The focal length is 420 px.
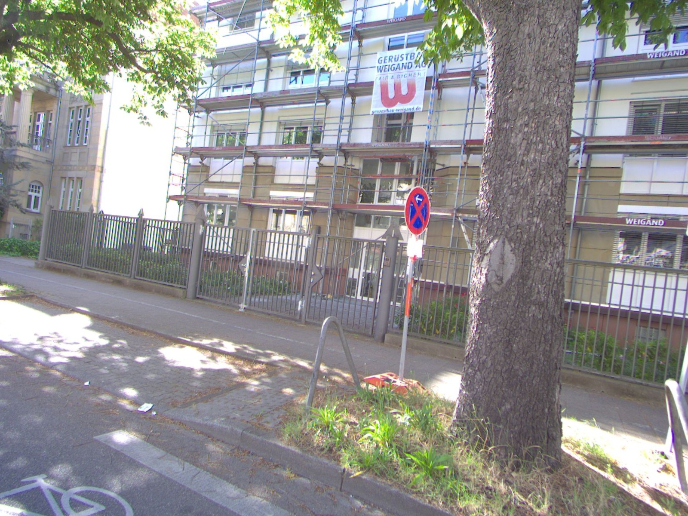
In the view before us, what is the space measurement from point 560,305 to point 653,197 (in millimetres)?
10708

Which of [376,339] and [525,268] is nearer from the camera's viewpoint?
[525,268]

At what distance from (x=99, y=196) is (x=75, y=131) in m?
4.42

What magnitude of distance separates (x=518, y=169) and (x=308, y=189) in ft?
40.5

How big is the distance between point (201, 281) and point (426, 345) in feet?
21.3

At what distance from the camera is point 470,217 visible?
1290cm

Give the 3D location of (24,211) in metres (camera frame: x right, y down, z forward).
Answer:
(-17.73, -2.48, 23.05)

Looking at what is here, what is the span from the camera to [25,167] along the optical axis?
895 inches

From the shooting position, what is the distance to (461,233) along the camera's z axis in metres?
13.7

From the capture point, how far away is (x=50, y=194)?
82.7 feet

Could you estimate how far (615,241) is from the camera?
11.9 meters

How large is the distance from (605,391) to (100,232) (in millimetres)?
13655

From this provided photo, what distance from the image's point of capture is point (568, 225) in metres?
3.11

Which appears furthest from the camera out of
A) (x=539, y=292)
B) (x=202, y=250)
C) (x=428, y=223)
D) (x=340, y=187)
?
(x=340, y=187)

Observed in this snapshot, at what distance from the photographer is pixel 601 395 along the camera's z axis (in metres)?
6.48

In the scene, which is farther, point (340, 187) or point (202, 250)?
point (340, 187)

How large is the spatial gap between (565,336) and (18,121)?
98.3ft

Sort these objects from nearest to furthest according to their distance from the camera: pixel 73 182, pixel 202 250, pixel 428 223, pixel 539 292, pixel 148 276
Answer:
pixel 539 292, pixel 428 223, pixel 202 250, pixel 148 276, pixel 73 182

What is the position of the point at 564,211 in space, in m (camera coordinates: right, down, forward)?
(1.65, -0.33, 3.25)

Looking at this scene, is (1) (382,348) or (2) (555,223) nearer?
(2) (555,223)

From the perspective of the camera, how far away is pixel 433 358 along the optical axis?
7558 mm

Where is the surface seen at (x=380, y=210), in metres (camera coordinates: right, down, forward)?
(1.19, -1.48, 13.92)

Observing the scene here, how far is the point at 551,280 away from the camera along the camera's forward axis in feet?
10.6
